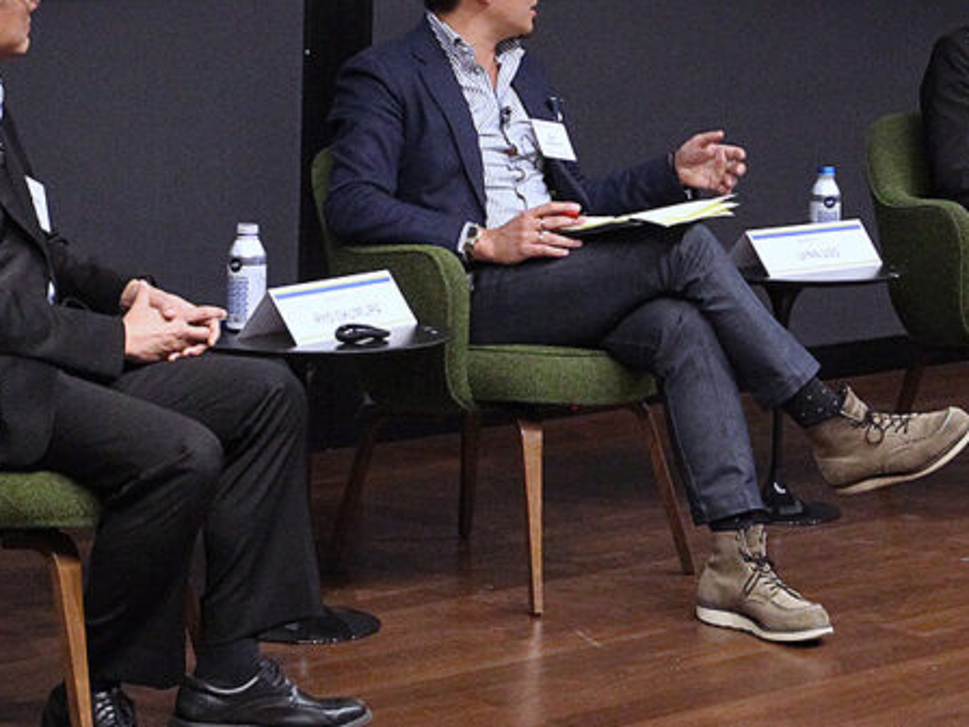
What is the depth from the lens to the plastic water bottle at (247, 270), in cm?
421.5
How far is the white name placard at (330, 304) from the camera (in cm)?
410.5
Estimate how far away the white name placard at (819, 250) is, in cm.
500.8
